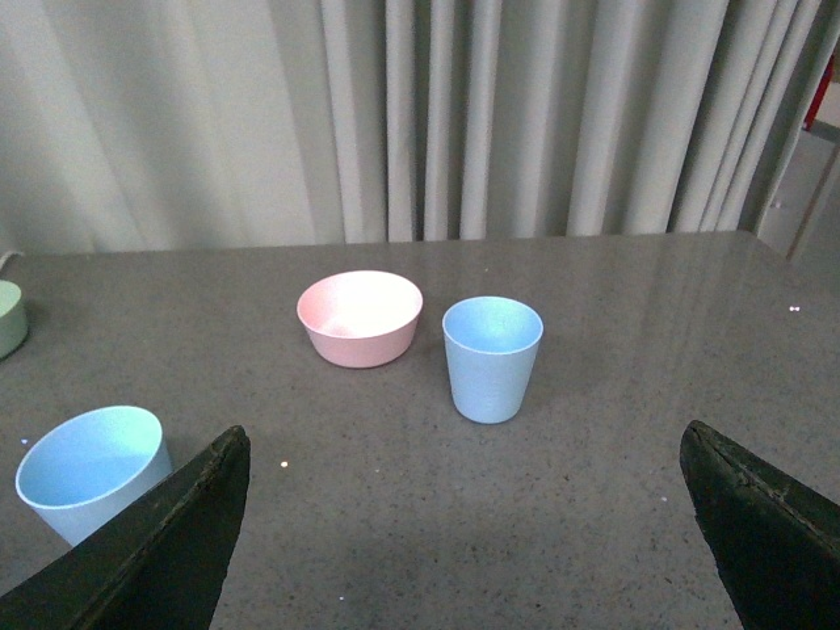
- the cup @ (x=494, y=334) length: 0.104 m
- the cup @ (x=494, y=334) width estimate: 0.065 m
